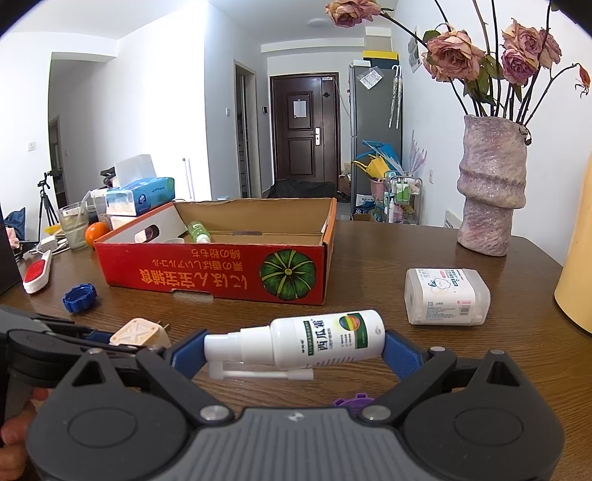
Of the two, pixel <195, 92> and the white spray bottle at <315, 340>, which one is farther back?
=> Pixel <195, 92>
Need depth of pixel <100, 290> from the camera.
=> Approx. 336 millimeters
What's the depth to pixel <447, 92>?
=> Approx. 1116 millimeters
For this image, determine the depth of pixel <276, 80>.
=> Approx. 3934 millimeters
What's the depth of pixel <320, 258> in this frame?
=> Approx. 270 millimeters
In terms of depth, which comes first from the camera: pixel <143, 79> or pixel <355, 434>?
=> Pixel <355, 434>
